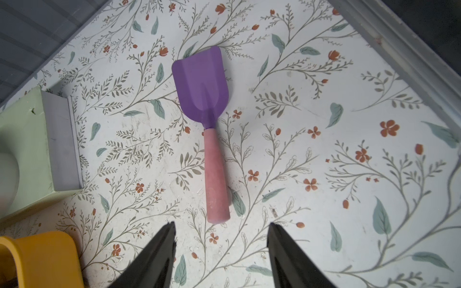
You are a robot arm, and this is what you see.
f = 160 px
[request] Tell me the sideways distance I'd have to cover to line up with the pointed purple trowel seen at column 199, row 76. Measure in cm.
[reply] 3.5 cm left, more or less.
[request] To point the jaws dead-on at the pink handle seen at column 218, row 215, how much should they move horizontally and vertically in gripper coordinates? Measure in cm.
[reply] Shift 0.6 cm left and 5.2 cm down.
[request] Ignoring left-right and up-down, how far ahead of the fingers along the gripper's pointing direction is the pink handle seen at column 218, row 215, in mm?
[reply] Something like 56 mm.
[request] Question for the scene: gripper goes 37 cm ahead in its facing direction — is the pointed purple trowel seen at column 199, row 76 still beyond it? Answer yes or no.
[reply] no
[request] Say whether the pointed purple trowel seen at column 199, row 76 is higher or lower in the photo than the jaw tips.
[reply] In the photo, the pointed purple trowel seen at column 199, row 76 appears higher than the jaw tips.
